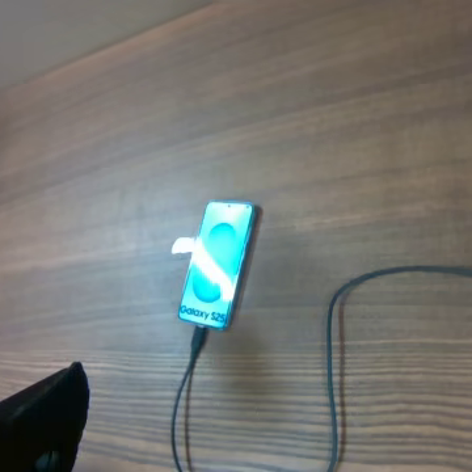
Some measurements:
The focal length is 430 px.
The length of the phone located at (222, 243) is what, in inches?
Answer:
around 5.6 inches
I'd like the distance from the camera to the phone located at (222, 243). Use inches.
Answer:
around 19.3 inches
